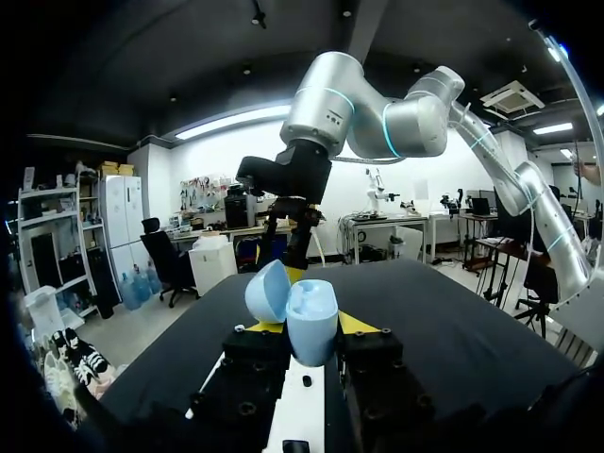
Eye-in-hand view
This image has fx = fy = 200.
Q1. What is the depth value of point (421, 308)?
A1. around 13.8 inches

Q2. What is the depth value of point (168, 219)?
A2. around 118.3 inches

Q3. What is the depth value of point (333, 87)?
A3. around 8.8 inches

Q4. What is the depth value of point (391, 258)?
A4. around 112.0 inches

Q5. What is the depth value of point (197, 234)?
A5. around 100.7 inches

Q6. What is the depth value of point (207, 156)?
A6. around 117.6 inches

